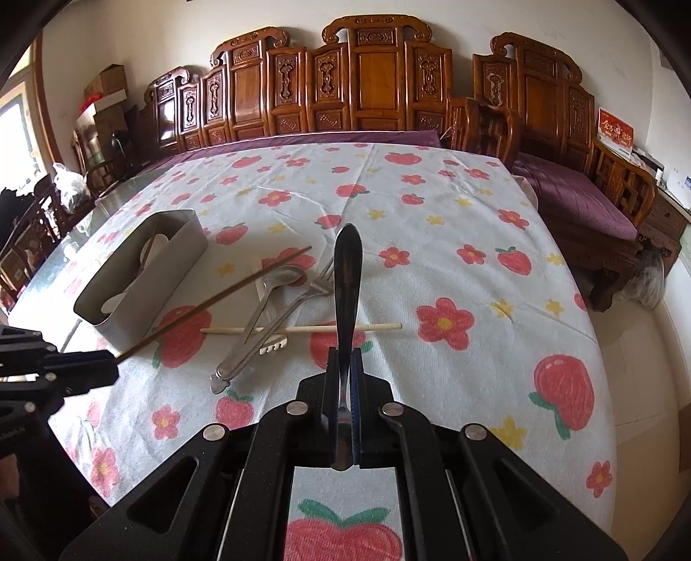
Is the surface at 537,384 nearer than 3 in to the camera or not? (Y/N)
N
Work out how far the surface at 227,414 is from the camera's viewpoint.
approx. 7.2 in
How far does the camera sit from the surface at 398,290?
approx. 10.2 in
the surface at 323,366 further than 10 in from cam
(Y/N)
N
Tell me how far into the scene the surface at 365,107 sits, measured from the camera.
approx. 40.7 in
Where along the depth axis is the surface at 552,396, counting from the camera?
approx. 6.4 in
